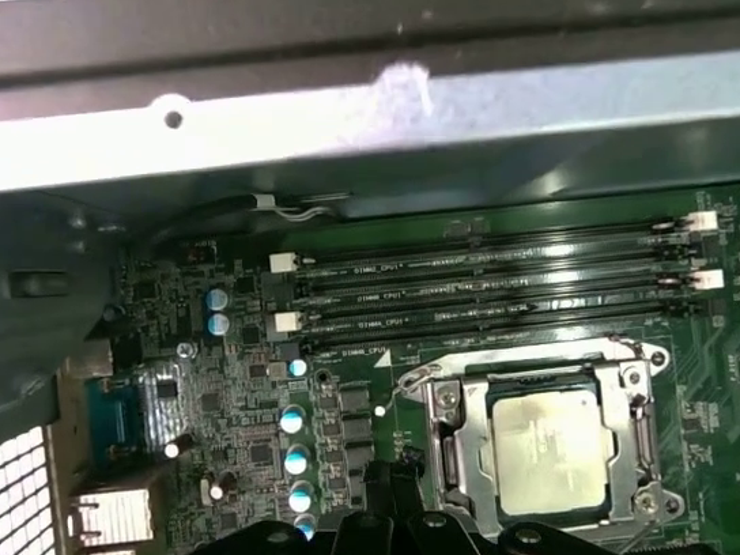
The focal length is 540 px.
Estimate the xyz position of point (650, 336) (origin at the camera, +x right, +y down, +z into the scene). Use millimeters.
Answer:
(108, 23, 208)

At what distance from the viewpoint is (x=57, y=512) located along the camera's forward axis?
165 mm

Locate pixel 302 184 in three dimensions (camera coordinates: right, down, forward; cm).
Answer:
(-1.9, -2.6, 15.0)

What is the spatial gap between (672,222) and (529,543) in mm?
144

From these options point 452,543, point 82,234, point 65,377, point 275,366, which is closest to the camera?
point 452,543

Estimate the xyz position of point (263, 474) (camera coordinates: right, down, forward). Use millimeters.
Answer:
(-40, 74, 203)

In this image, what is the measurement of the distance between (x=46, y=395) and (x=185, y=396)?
49 mm

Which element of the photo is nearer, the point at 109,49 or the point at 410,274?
the point at 109,49

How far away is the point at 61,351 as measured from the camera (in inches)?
5.55

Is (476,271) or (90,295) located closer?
(90,295)

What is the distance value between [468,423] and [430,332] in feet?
0.12

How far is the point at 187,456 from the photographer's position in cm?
20.2

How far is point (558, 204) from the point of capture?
205 millimetres

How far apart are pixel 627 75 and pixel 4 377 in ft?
0.45

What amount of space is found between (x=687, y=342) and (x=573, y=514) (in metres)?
0.08

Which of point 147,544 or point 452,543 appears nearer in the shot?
point 452,543

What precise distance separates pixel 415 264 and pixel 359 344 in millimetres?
37

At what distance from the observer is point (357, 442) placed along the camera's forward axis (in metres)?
0.20

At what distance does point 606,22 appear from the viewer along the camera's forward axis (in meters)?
0.05

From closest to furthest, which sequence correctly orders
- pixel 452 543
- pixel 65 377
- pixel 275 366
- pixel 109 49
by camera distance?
pixel 109 49
pixel 452 543
pixel 65 377
pixel 275 366

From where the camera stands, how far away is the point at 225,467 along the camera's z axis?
203 millimetres

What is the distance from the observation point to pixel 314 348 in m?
0.20

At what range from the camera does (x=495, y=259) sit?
205 millimetres
